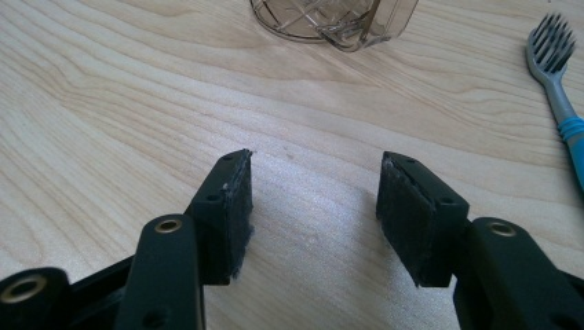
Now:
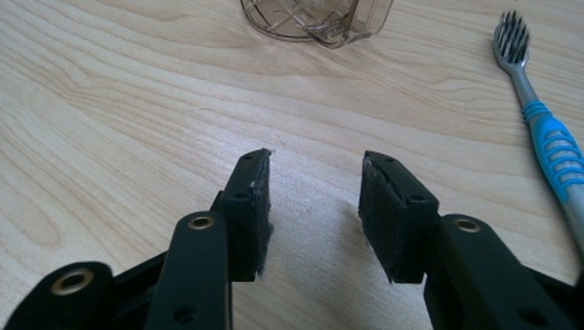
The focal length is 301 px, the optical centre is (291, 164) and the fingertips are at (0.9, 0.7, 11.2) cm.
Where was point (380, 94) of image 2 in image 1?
[398, 103]
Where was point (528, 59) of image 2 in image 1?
[566, 69]
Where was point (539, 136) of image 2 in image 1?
[581, 158]
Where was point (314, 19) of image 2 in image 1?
[328, 19]
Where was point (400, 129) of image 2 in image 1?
[419, 144]
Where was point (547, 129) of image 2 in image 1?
out of view
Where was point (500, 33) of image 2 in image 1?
[539, 38]
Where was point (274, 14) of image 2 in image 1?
[285, 12]
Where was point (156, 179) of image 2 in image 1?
[150, 192]
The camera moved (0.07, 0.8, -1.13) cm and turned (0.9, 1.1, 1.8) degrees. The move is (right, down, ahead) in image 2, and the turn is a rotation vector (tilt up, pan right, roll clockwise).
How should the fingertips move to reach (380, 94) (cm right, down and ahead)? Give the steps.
In image 1: (398, 103)
Lens distortion: small, but the parallax is too slight for a reliable depth
Depth by eye ≈ 14.6 cm
Right of the camera = (x - centre x) × depth / focal length = (380 - 291) × 14.6 / 301 = 4.3 cm
Down from the camera = (y - centre y) × depth / focal length = (94 - 164) × 14.6 / 301 = -3.4 cm
Offset = (right, down, depth) - fingertips = (4.3, -3.4, 14.6) - (0.9, 0.7, 11.2) = (3.4, -4.1, 3.4) cm
If I closed now, would that point be between the fingertips? no
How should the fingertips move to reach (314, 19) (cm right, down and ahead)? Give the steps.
In image 1: (328, 19)
Lens distortion: small
With the camera's turn undone = (328, 19) rotated by (-0.9, -1.1, -1.8) degrees = (317, 24)
Disparity in y = 24 - 19 = 5 px, too small to triangulate
Depth by eye ≈ 15.3 cm
Right of the camera = (x - centre x) × depth / focal length = (314 - 291) × 15.3 / 301 = 1.2 cm
Down from the camera = (y - centre y) × depth / focal length = (19 - 164) × 15.3 / 301 = -7.4 cm
Offset = (right, down, depth) - fingertips = (1.2, -7.4, 15.3) - (0.9, 0.7, 11.2) = (0.3, -8.1, 4.1) cm
If I closed now, would that point be between the fingertips? no
